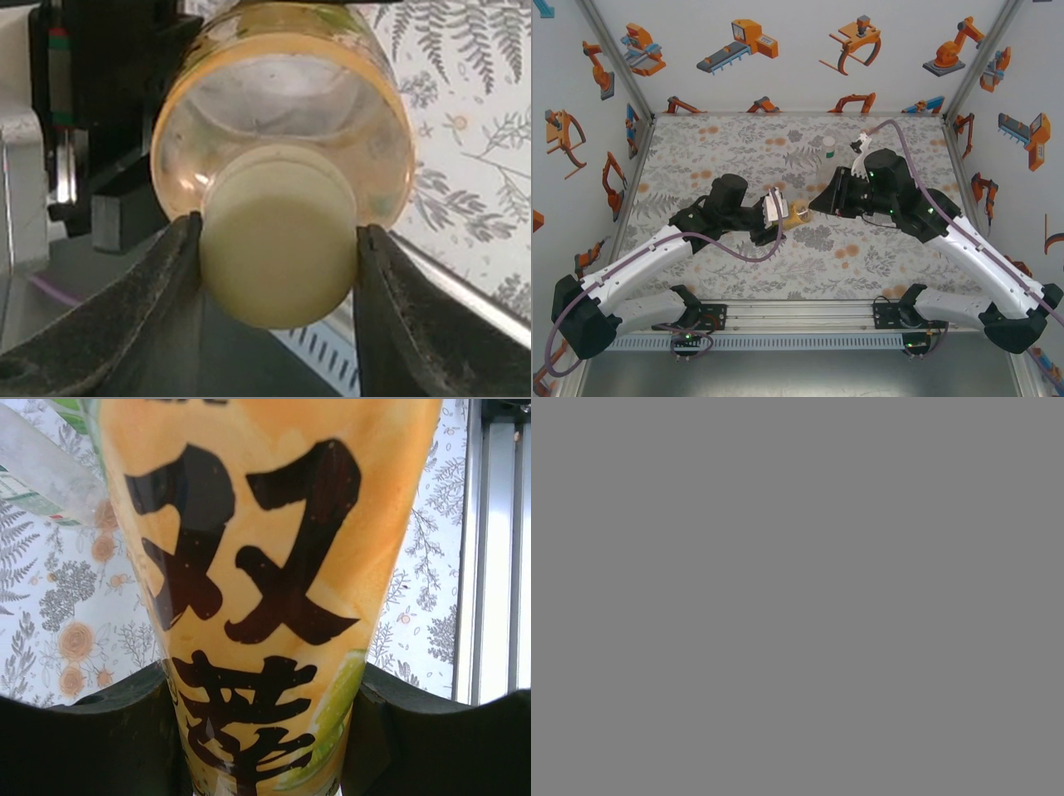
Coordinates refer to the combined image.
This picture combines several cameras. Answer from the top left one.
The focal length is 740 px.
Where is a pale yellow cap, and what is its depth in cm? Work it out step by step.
Location: (278, 225)
Opposite edges: (278, 144), (278, 328)
Size in pixels = 328 - 144 = 184 px
True size ≈ 3.5 cm
Distance = focal length × true size / size in pixels = 740 × 3.5 / 184 = 14.1 cm
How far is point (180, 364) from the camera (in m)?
0.112
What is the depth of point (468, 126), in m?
0.454
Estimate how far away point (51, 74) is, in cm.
21.3
